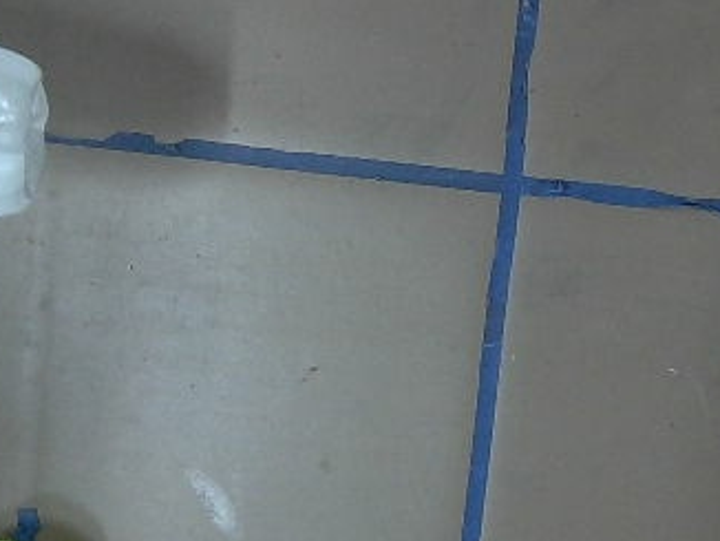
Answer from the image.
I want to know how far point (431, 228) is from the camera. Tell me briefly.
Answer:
The depth of point (431, 228) is 0.530 m.
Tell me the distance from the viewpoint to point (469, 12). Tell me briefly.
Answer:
The scene depth at point (469, 12) is 0.511 m.
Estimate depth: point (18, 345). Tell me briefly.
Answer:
Point (18, 345) lies at roughly 0.588 m from the camera.
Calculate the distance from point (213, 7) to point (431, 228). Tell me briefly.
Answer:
Going straight from point (213, 7) to point (431, 228) covers 0.160 m.
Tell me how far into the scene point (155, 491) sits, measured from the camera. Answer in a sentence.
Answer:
The distance from the camera to point (155, 491) comes out to 0.582 m.
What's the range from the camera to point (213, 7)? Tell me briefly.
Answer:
From the lens, point (213, 7) is about 0.540 m away.
